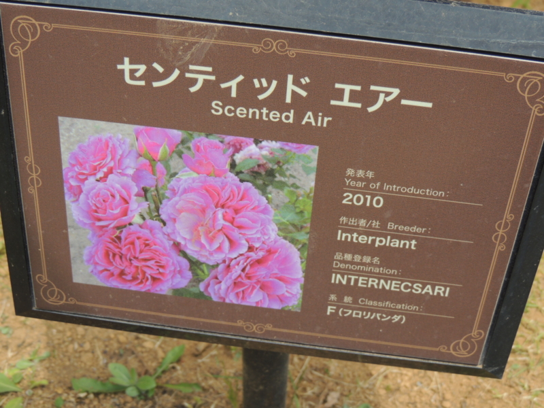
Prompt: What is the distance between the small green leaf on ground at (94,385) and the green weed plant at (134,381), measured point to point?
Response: About 27 millimetres.

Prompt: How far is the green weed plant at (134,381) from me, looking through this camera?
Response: About 565 millimetres.

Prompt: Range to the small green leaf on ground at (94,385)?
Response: About 559 millimetres.

